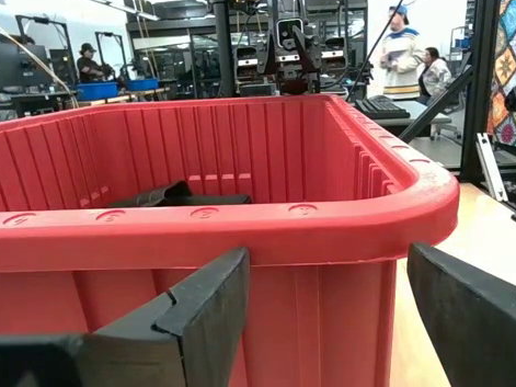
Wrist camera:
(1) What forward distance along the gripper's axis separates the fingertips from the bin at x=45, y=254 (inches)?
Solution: 0.3 in.
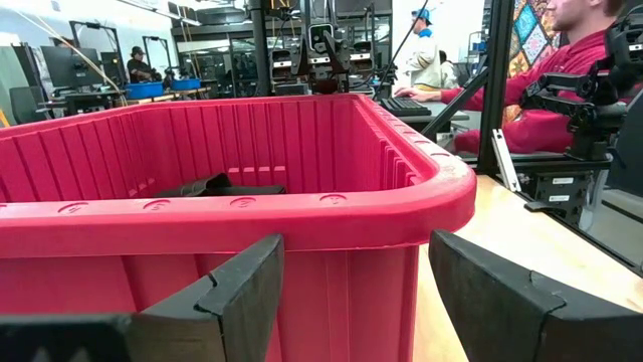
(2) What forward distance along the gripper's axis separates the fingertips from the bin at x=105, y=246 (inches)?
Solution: 0.3 in.
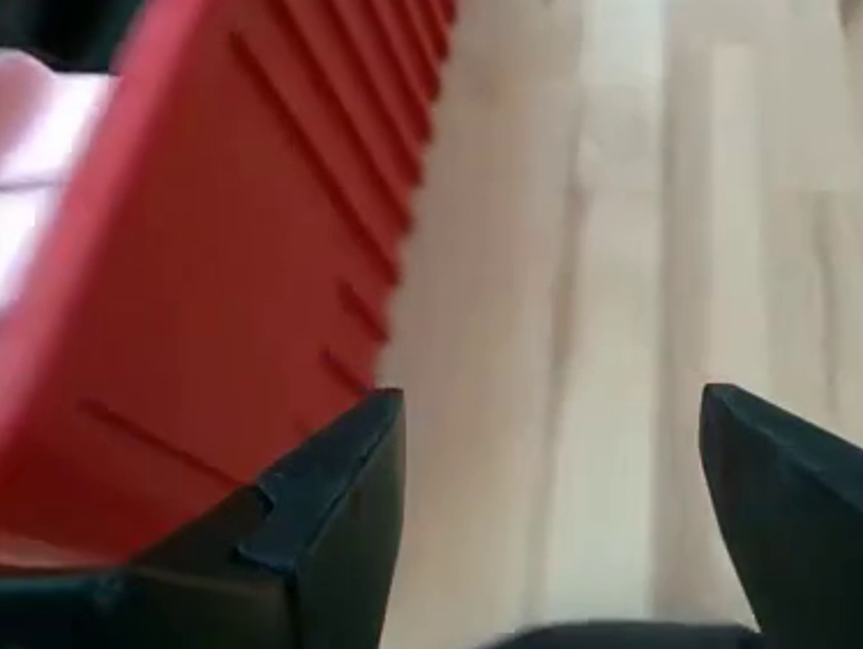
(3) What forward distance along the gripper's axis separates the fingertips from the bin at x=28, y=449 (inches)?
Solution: 1.6 in.
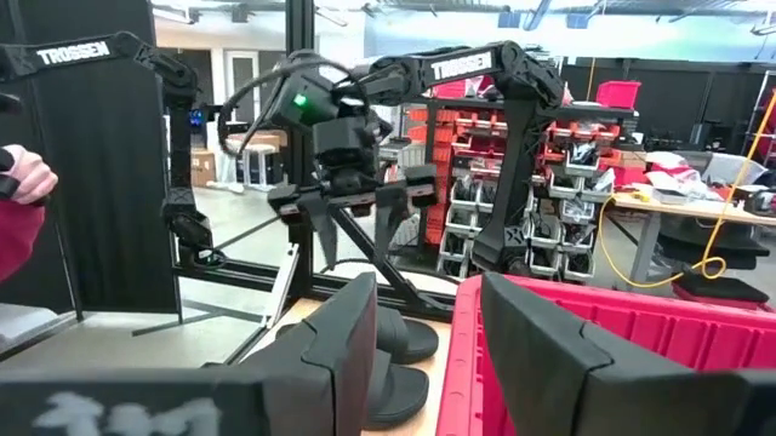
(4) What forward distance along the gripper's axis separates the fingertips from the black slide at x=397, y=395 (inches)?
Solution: 10.8 in.
